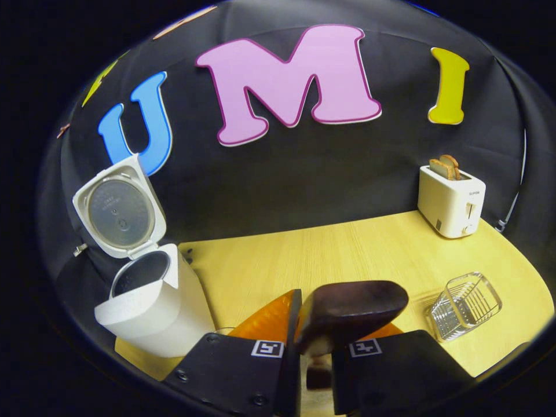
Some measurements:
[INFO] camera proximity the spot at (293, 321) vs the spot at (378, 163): The spot at (293, 321).
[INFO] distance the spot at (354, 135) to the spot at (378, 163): 0.11 meters.
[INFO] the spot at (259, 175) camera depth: 0.44 meters.
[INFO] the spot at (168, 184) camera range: 0.45 meters.
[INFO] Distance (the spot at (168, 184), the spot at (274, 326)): 0.50 meters.
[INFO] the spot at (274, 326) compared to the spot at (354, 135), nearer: The spot at (274, 326).
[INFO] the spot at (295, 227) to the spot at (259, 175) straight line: 0.22 meters.
